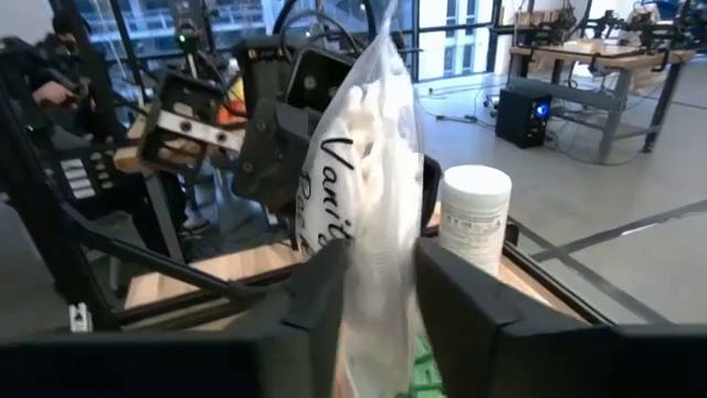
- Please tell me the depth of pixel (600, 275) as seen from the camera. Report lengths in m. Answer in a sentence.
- Pixel (600, 275) has a depth from the camera of 1.86m.
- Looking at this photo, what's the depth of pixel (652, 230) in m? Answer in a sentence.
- In camera coordinates, pixel (652, 230) has a depth of 2.17m.
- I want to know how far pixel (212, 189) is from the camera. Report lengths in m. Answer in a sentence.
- From the look of it, pixel (212, 189) is 3.03m from the camera.
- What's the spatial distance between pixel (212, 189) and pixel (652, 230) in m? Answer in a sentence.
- The distance of pixel (212, 189) from pixel (652, 230) is about 3.13m.
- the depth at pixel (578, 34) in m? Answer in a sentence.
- The camera's distance to pixel (578, 34) comes out to 3.59m.
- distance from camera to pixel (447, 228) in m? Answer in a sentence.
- Pixel (447, 228) appears at a camera distance of 0.60m.
